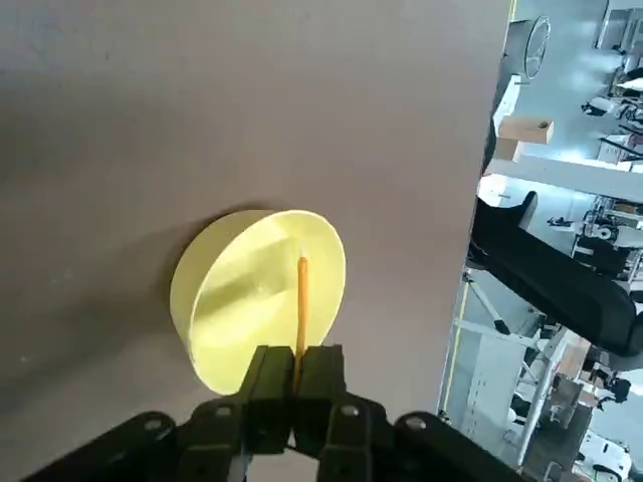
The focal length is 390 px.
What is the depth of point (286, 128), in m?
0.255
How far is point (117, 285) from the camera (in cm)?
20.4
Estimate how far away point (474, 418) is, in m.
2.745
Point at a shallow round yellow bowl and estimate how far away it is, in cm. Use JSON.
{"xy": [236, 302], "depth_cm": 26.6}
